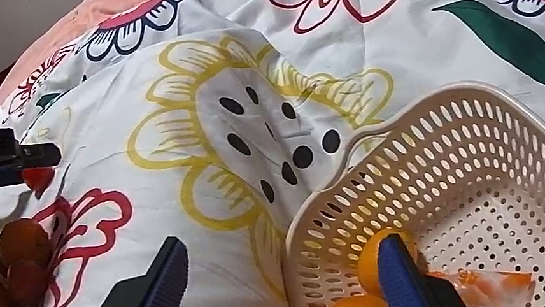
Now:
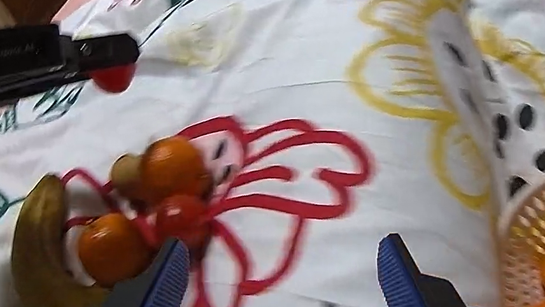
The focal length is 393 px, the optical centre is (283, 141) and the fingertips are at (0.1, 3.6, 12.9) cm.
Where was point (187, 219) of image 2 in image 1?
[25, 276]
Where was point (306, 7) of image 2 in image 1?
[112, 98]
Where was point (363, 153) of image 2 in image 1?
[124, 203]
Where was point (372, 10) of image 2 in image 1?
[156, 88]
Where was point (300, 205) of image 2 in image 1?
[86, 249]
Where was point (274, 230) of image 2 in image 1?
[72, 271]
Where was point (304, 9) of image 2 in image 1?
[111, 99]
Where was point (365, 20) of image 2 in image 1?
[149, 97]
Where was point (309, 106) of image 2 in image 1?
[101, 177]
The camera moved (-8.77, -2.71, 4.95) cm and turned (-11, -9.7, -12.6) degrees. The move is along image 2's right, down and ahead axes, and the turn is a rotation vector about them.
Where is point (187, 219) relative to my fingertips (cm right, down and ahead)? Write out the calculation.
Match in image 1: (25, 276)
Lens distortion: too large to triangulate
Depth: about 17.8 cm
Right of the camera: about -4.5 cm
Down from the camera: about 3.7 cm
Offset = (right, down, depth) - fingertips = (-4.5, 3.7, 17.8) - (0.1, 3.6, 12.9) = (-4.6, 0.1, 4.9) cm
Between the fingers? no
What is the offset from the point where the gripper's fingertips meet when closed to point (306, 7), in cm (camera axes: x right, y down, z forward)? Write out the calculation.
Match in image 1: (112, 98)
Lens distortion: too large to triangulate
Depth: about 25.6 cm
Right of the camera: about 1.6 cm
Down from the camera: about -9.1 cm
Offset = (right, down, depth) - fingertips = (1.6, -9.1, 25.6) - (0.1, 3.6, 12.9) = (1.5, -12.7, 12.7) cm
Between the fingers? no
